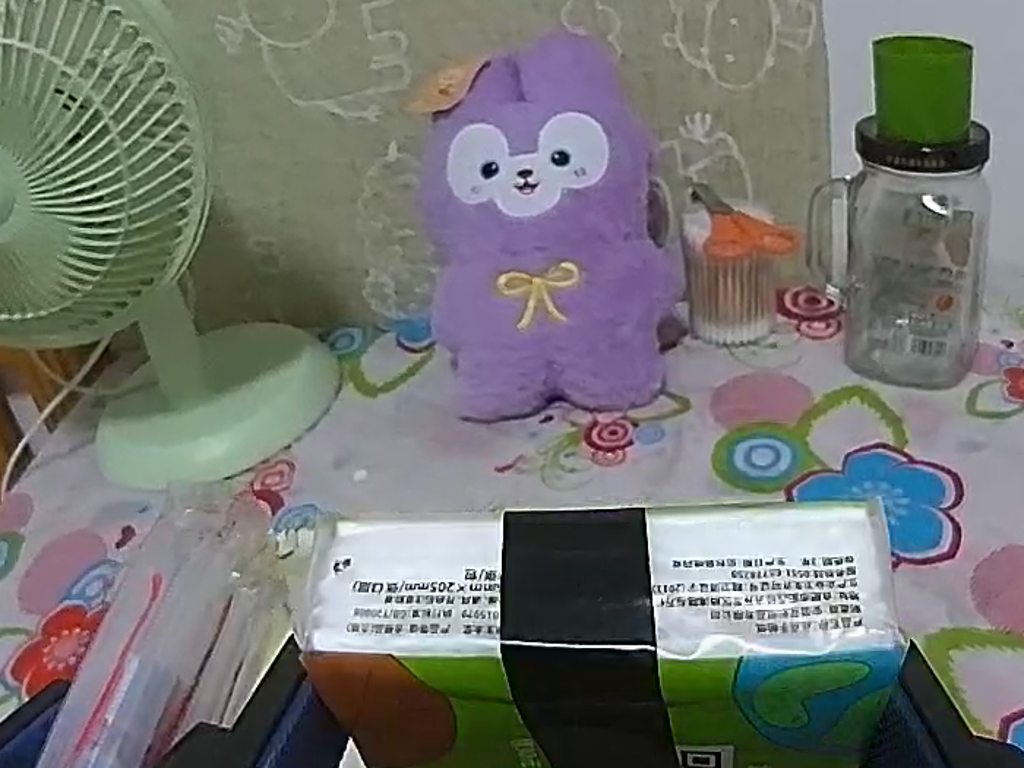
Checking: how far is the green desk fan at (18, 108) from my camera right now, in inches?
approx. 12.7 in
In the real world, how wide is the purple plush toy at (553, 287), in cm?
approx. 11.9 cm
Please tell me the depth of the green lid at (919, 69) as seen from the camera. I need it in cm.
approx. 39.3 cm
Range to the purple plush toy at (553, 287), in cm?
approx. 47.2 cm
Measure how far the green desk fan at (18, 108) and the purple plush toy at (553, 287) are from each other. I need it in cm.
approx. 28.6 cm
